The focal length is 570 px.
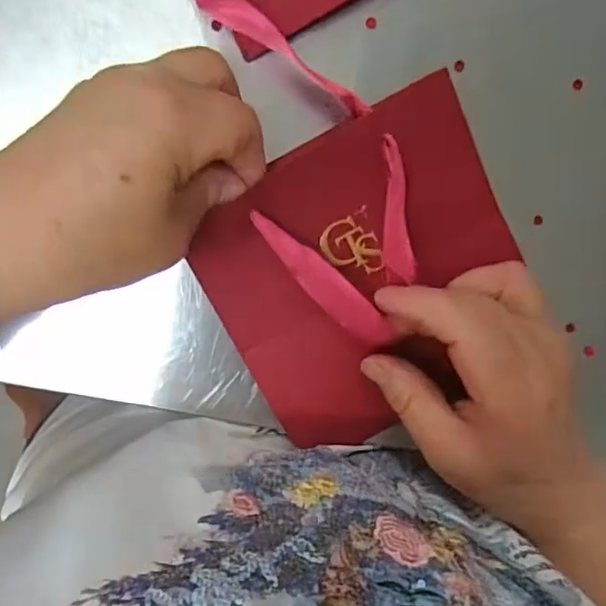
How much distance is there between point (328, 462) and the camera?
237 mm

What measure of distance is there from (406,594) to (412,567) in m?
0.010

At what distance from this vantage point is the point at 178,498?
0.210 metres

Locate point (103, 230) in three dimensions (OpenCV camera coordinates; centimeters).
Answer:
(-6.4, -2.3, 18.3)

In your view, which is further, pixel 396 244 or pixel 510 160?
pixel 510 160

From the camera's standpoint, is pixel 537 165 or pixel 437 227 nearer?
pixel 437 227

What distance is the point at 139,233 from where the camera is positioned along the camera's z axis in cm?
19.1

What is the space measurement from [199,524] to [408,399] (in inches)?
4.17

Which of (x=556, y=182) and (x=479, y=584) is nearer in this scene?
(x=479, y=584)

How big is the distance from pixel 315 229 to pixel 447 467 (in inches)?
4.75

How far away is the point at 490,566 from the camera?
0.671 feet

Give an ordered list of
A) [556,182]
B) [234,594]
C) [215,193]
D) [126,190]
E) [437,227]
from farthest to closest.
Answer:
[556,182]
[437,227]
[215,193]
[126,190]
[234,594]

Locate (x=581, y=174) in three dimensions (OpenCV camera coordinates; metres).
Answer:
(0.216, -0.099, 0.457)

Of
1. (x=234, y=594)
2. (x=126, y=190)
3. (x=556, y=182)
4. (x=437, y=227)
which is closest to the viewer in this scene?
(x=234, y=594)

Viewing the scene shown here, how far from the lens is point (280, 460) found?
0.233 metres

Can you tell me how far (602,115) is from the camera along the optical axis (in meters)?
0.433

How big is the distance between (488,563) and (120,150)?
0.191 metres

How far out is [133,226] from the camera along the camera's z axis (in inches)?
7.44

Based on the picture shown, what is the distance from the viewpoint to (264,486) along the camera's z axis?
0.218 metres

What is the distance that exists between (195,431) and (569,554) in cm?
17.4

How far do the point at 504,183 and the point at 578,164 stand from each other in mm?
58

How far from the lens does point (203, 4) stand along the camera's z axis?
24.9cm

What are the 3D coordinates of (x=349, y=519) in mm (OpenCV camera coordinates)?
(17, 79, 206)
